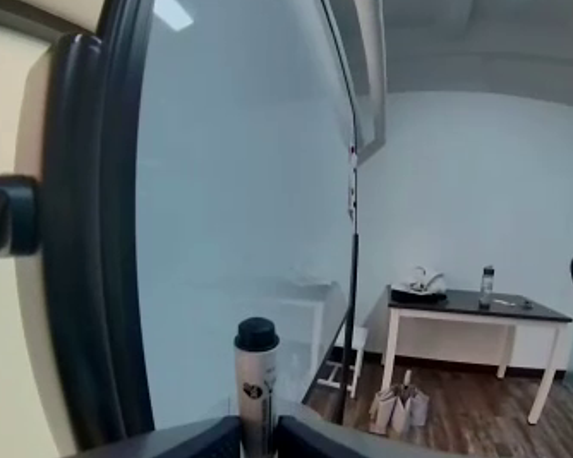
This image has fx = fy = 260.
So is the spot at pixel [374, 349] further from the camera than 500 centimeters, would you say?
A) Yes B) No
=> B)
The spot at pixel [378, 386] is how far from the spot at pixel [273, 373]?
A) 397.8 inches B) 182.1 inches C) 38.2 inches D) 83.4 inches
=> D)
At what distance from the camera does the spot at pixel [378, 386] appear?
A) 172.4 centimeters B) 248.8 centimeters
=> A)
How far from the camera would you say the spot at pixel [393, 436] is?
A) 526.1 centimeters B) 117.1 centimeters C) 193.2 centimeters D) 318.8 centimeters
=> B)
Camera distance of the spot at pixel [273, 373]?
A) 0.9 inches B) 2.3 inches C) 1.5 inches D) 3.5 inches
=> D)
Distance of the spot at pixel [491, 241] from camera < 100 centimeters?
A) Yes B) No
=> B)
